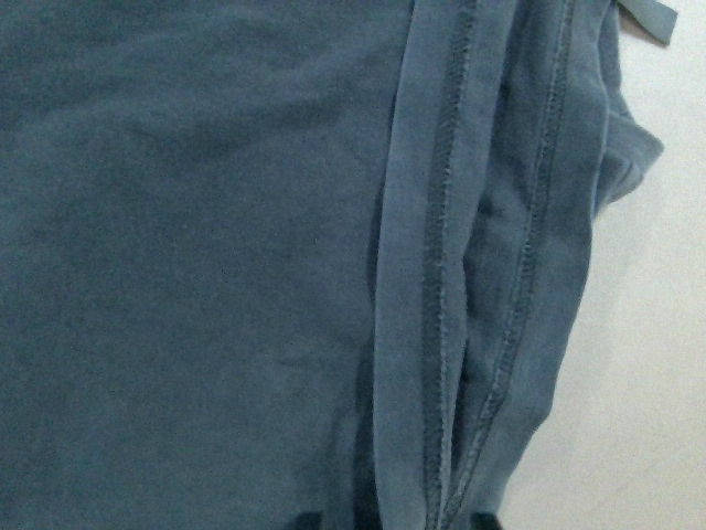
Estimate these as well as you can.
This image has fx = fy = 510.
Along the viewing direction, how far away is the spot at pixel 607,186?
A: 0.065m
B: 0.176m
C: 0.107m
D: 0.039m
B
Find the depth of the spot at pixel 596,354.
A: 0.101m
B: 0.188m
B
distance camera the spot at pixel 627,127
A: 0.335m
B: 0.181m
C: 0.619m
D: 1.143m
B
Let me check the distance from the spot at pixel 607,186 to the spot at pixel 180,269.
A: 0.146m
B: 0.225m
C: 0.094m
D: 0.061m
A
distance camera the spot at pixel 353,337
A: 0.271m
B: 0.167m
B
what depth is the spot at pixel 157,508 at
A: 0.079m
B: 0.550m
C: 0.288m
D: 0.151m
D
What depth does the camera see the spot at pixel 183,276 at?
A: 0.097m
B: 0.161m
B
